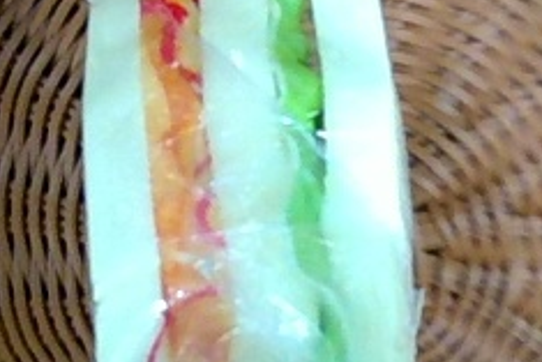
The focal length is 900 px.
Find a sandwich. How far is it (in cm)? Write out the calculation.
Location: (250, 250)
Endpoints: (95, 335), (415, 317)
Size in the image = √((415 - 95)² + (335 - 317)²) = 321 px
Real size ≈ 4.2 cm
Depth = focal length · real size / size in the image = 900 · 4.2 / 321 = 11.8 cm
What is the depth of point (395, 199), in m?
0.125
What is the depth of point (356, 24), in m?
0.135
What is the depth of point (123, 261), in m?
0.118
